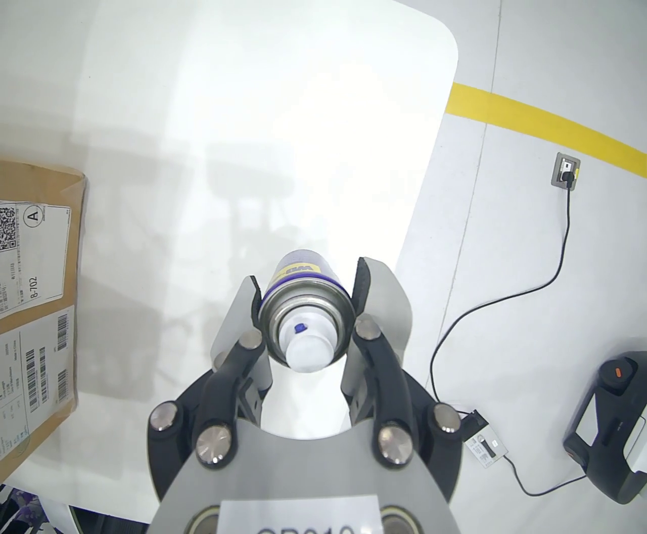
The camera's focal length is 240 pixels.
Prompt: How far away does the upright spray can @ (304, 298) sit from the point where this was shot?
Response: around 95 mm

Prompt: Say which is nearer to the lens: the surface at (98, 412) or the surface at (495, 238).
Response: the surface at (98, 412)

Prompt: farther from camera: the surface at (147, 203) or the surface at (91, 506)?
Response: the surface at (91, 506)

Prompt: Can you tell how far the surface at (270, 304) is from the camera?
Response: around 98 mm

Prompt: Does the camera see the surface at (536, 508) from a shorter distance than the surface at (181, 430)? True or false?
Response: false

